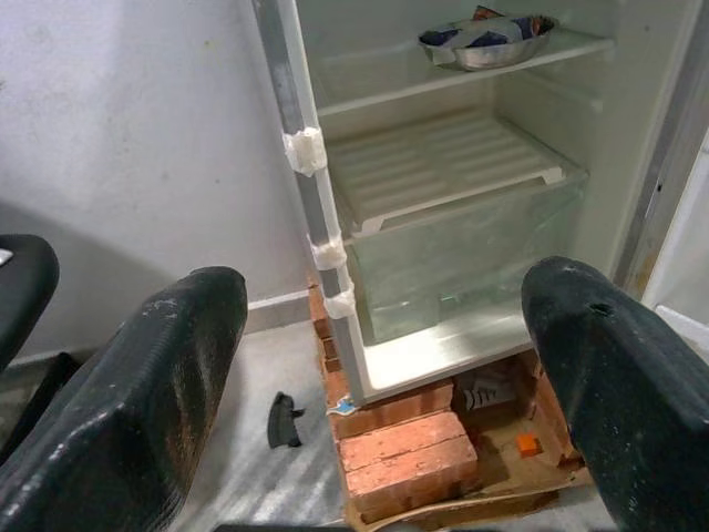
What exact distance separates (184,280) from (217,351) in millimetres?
15

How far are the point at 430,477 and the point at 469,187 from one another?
1.456 ft

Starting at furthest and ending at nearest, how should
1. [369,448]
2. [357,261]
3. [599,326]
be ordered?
[369,448]
[357,261]
[599,326]

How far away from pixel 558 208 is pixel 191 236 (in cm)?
70.8

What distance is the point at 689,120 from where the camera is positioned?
0.478 metres

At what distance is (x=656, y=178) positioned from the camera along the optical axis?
533 millimetres

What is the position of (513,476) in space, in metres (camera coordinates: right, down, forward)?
(0.274, 0.367, 0.771)

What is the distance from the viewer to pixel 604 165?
0.602m

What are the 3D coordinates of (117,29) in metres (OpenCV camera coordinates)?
(-0.380, -0.377, 0.704)

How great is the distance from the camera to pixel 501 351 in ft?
2.305

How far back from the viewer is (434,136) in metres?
0.732

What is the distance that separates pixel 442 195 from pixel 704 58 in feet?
1.002

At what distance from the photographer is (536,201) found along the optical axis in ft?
2.101

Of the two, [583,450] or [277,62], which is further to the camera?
[277,62]

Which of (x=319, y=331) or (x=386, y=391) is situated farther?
(x=319, y=331)

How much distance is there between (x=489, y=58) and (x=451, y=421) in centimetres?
54.8

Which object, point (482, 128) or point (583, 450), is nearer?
point (583, 450)

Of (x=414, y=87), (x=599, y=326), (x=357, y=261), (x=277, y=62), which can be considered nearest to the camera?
(x=599, y=326)

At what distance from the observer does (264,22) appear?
347mm

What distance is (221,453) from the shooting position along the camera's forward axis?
891mm

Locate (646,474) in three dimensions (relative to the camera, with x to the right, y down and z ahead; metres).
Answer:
(0.041, 0.030, 0.062)

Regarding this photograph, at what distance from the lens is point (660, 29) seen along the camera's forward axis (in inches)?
18.74

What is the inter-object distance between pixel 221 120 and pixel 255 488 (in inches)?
26.98
